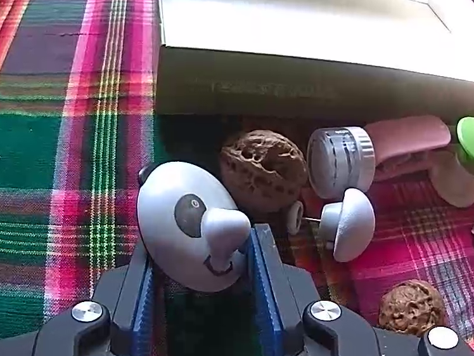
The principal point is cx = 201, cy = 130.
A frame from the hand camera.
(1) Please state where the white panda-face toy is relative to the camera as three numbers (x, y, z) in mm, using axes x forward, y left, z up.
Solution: 104, 2, -25
